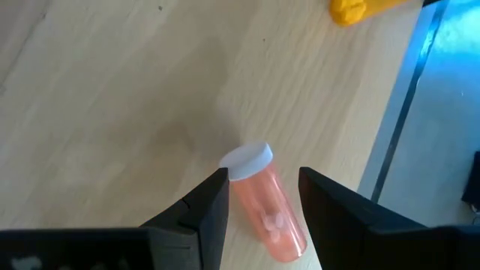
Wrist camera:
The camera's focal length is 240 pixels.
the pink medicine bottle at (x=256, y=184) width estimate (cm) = 2.3
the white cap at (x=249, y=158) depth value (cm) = 11.7
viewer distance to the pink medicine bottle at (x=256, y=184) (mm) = 125
